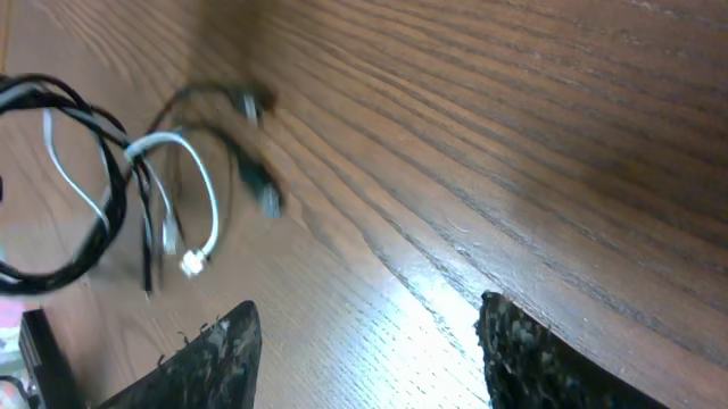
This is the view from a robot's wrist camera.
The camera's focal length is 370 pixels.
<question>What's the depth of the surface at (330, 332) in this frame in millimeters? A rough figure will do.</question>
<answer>195mm</answer>
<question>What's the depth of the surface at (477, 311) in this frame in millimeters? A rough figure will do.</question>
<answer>148mm</answer>
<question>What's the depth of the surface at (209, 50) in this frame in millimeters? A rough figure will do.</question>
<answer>259mm</answer>
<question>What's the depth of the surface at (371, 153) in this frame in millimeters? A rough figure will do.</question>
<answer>178mm</answer>
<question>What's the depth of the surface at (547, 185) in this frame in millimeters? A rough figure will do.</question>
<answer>132mm</answer>
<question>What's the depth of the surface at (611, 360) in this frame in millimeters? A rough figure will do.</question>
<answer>121mm</answer>
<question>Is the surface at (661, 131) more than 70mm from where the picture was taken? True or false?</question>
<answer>True</answer>
